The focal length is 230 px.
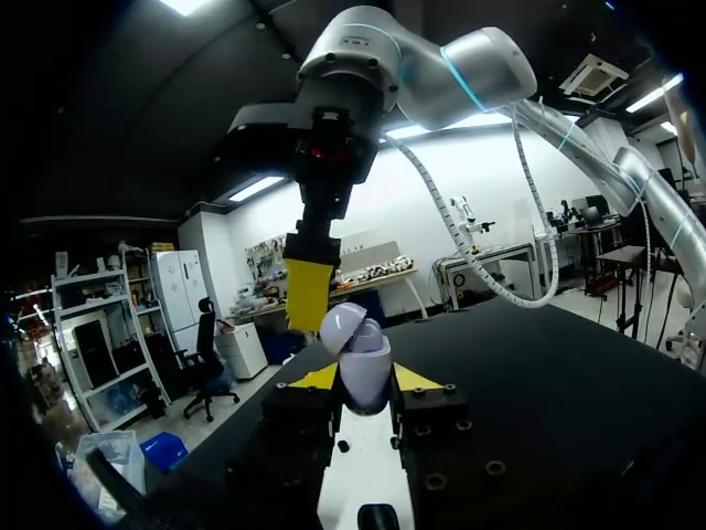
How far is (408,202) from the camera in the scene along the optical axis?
299.7 cm

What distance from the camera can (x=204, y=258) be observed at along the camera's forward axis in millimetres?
2940

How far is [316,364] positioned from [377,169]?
3067mm

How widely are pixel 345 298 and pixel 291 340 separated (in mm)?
875

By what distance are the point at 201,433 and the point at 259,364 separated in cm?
130.8

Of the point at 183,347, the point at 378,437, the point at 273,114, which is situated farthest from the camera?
the point at 183,347

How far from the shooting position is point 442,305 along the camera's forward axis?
2.961m

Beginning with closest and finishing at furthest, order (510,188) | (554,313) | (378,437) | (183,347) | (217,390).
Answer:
1. (378,437)
2. (554,313)
3. (217,390)
4. (183,347)
5. (510,188)

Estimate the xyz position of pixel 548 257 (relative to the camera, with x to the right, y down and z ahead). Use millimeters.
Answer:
(2672, -301, 2706)

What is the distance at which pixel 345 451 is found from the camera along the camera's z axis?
0.687ft

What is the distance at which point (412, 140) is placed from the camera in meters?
2.923

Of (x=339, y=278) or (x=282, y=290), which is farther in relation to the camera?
(x=282, y=290)

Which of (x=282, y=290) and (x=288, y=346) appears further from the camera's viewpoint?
(x=282, y=290)

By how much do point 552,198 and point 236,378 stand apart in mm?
5034

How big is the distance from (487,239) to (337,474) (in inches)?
125.54

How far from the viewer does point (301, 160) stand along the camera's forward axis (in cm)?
11.7

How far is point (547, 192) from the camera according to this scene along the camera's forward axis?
2.569 meters

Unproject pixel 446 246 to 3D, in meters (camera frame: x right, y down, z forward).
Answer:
(1.013, -0.412, 2.940)

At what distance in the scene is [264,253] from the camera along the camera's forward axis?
11.050 ft

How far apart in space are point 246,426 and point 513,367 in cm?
43.8

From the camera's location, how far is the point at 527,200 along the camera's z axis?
8.718ft

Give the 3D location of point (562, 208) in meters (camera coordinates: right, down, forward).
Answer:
(2.944, -1.067, 2.528)

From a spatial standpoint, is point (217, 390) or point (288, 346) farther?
point (288, 346)
